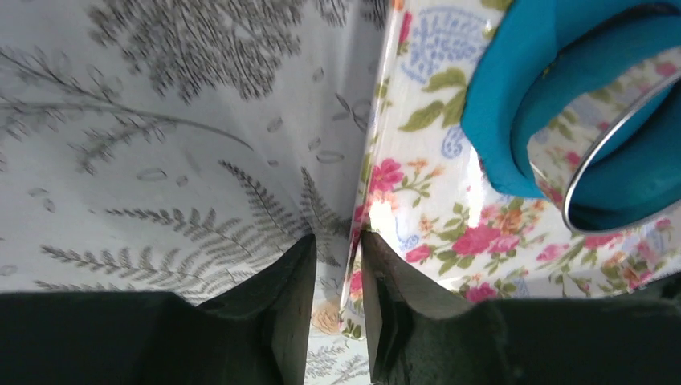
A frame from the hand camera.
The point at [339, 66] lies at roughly 10.4 centimetres from the camera.
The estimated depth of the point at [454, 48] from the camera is 10.7 centimetres.
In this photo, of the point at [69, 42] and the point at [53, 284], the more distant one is the point at [53, 284].
